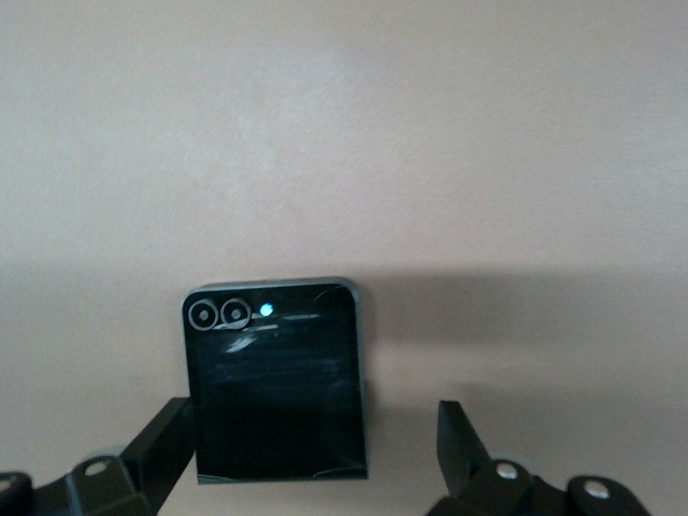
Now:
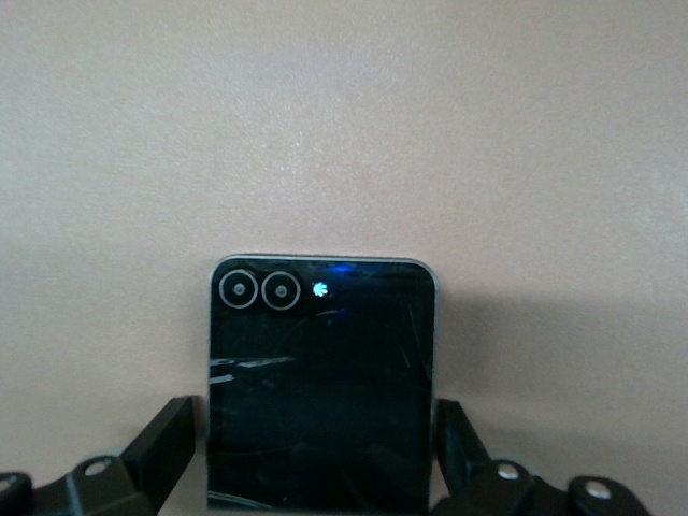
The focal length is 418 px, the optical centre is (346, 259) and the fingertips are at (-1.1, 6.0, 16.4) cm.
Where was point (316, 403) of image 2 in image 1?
[273, 397]
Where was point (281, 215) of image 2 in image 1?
[235, 250]
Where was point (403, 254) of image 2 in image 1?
[334, 270]
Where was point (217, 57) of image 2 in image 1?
[172, 129]
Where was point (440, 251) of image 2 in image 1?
[365, 262]
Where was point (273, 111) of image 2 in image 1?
[219, 168]
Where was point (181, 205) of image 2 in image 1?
[156, 248]
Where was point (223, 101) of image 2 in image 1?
[178, 163]
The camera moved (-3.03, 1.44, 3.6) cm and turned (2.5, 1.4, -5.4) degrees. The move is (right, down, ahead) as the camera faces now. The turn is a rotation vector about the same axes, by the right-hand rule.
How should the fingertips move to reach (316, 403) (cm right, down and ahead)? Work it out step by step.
Same point in image 1: (273, 397)
Lens distortion: small
Without the rotation = (273, 397) rotated by (-2.5, -1.4, 5.4) degrees = (247, 410)
Disparity in x = 247 − 316 = -69 px
Pixels from centre = 247 − 346 = -99 px
Depth = (focal length × move right − pixels from centre × move ahead) ÷ disparity = (418 × (-3.03) − (-99) × 3.6) ÷ (-69) = (-1266.54 − (-356.4)) ÷ (-69) = -910.14 ÷ (-69) = 13.2 cm
Right of the camera = (x − centre x) × depth ÷ focal length = (316 − 346) × 13.2 ÷ 418 = -0.9 cm
Down from the camera = (y − centre y) × depth ÷ focal length = (403 − 259) × 13.2 ÷ 418 = 4.5 cm
From the fingertips = (right, down, depth) − fingertips = (-0.9, 4.5, 13.2) − (-1.1, 6.0, 16.4) = (0.2, -1.5, -3.2) cm
Between the fingers? maybe
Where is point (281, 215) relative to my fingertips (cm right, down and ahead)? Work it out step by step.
Same point in image 1: (235, 250)
Lens distortion: small
Without the rotation = (235, 250) rotated by (-2.5, -1.4, 5.4) degrees = (225, 257)
Disparity in x = 225 − 281 = -56 px
Pixels from centre = 225 − 346 = -121 px
Depth = (focal length × move right − pixels from centre × move ahead) ÷ disparity = (418 × (-3.03) − (-121) × 3.6) ÷ (-56) = (-1266.54 − (-435.6)) ÷ (-56) = -830.94 ÷ (-56) = 14.8 cm
Right of the camera = (x − centre x) × depth ÷ focal length = (281 − 346) × 14.8 ÷ 418 = -2.3 cm
Down from the camera = (y − centre y) × depth ÷ focal length = (215 − 259) × 14.8 ÷ 418 = -1.6 cm
From the fingertips = (right, down, depth) − fingertips = (-2.3, -1.6, 14.8) − (-1.1, 6.0, 16.4) = (-1.2, -7.6, -1.6) cm
Between the fingers? no
